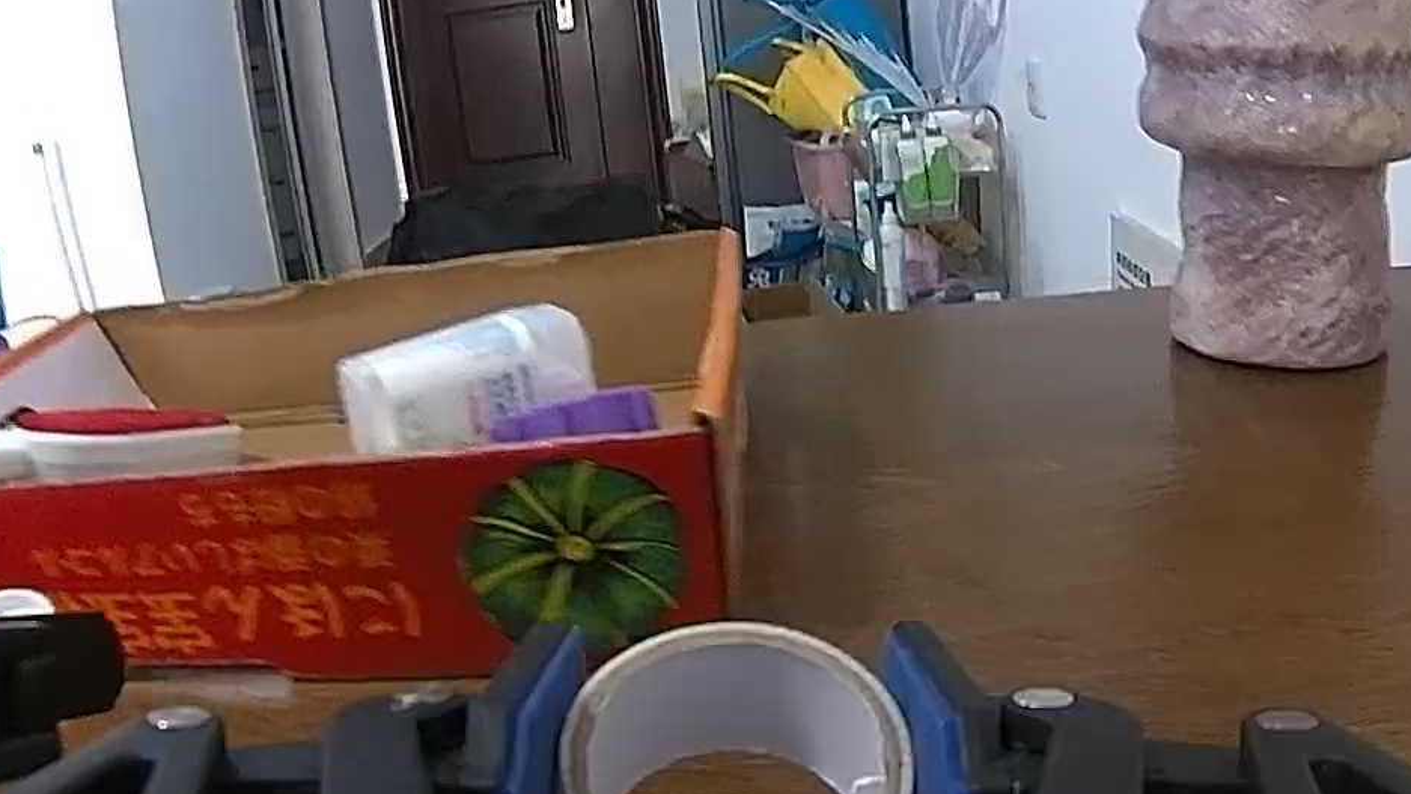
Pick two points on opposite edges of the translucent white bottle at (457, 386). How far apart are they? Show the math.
Physical span ≈ 8.9 cm
Edges: (347, 420), (589, 346)
Span in the image = √((589 − 347)² + (420 − 346)²) = 253 px
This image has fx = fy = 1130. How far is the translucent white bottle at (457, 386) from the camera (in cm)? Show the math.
Depth = focal length × physical span ÷ span in the image = 1130 × 8.9 ÷ 253 = 39.8 cm
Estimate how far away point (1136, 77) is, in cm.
132.6
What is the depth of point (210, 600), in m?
0.293
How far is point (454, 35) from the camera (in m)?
4.518
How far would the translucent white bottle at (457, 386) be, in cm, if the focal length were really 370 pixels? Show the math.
Depth = focal length × physical span ÷ span in the image = 370 × 8.9 ÷ 253 = 13.0 cm
